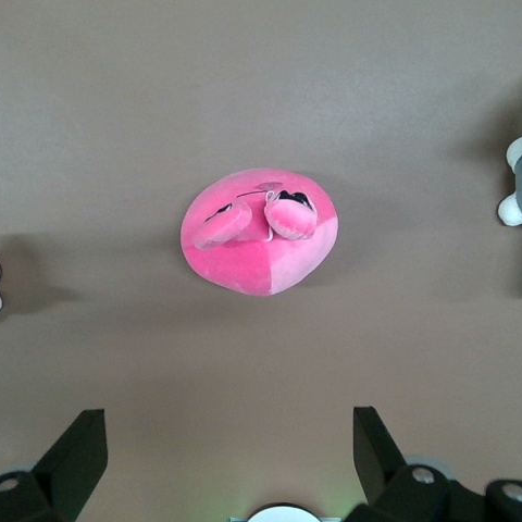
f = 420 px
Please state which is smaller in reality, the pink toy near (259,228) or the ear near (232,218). the ear
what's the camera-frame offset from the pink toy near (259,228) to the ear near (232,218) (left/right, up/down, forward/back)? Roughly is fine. left: 2 cm, then up: 1 cm, then back: 4 cm
